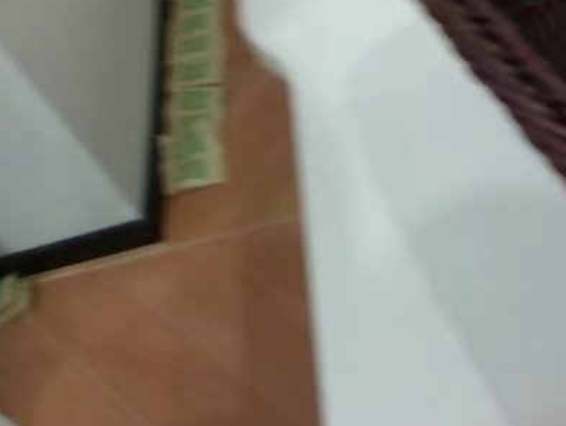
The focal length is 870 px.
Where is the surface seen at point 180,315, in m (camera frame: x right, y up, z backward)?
(-0.170, -0.169, -1.441)

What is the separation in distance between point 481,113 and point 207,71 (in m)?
1.444

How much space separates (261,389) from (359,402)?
99.4 centimetres

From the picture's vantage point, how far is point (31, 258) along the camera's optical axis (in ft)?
5.147

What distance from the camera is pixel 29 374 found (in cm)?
148.3

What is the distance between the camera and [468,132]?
38.5 centimetres

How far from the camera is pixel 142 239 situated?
1555 mm

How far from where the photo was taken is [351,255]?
1.206 feet

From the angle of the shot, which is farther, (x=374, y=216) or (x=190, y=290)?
(x=190, y=290)

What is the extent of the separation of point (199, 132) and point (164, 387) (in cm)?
54.1

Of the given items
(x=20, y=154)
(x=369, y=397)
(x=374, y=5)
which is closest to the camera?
(x=369, y=397)

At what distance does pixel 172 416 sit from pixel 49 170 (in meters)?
0.436

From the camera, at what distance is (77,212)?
148.6 cm

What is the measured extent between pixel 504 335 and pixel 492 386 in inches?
0.80

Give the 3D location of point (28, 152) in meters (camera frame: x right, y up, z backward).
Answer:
(-0.396, 0.093, -1.354)

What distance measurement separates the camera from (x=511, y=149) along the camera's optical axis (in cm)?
37.0

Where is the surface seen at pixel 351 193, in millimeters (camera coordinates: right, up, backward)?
(30, 9, -388)

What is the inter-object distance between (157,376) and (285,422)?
0.805ft

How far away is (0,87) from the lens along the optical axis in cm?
123.8

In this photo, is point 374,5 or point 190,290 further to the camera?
point 190,290

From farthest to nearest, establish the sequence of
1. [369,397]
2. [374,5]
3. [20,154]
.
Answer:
[20,154] → [374,5] → [369,397]

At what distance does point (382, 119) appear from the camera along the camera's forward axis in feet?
1.339
